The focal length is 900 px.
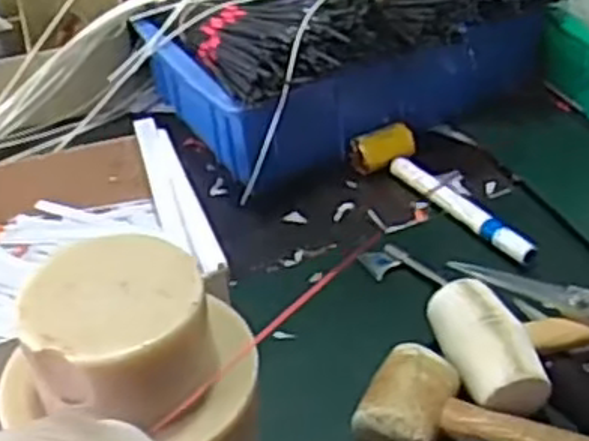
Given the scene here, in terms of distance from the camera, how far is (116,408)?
356 millimetres

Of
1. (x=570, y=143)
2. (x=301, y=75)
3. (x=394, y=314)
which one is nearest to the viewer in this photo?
(x=394, y=314)

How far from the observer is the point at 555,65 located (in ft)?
2.591

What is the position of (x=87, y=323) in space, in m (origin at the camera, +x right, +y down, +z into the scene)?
(-0.083, 0.041, 0.359)

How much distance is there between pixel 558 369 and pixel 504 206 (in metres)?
0.179

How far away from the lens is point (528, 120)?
2.407 ft

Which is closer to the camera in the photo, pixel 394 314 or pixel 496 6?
pixel 394 314

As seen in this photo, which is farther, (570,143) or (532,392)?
(570,143)

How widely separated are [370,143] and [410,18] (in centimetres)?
10.4

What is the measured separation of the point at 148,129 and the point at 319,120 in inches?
5.32

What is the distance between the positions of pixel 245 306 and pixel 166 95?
281 millimetres

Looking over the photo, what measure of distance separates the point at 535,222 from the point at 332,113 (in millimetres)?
170

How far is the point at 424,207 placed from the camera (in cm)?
65.5

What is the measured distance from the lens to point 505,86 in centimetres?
74.0

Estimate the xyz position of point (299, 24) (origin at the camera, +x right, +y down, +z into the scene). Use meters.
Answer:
(0.004, -0.141, 0.647)

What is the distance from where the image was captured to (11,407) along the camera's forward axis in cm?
38.8

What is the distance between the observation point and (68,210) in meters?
0.616

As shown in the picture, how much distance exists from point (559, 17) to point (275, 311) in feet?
1.131

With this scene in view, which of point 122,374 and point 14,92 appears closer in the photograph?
point 122,374

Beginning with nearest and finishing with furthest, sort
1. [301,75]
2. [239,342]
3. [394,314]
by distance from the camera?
[239,342]
[394,314]
[301,75]

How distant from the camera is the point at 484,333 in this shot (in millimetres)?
485

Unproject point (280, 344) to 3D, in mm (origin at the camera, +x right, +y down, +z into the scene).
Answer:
(-9, 77, 558)

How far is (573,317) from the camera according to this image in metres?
0.511
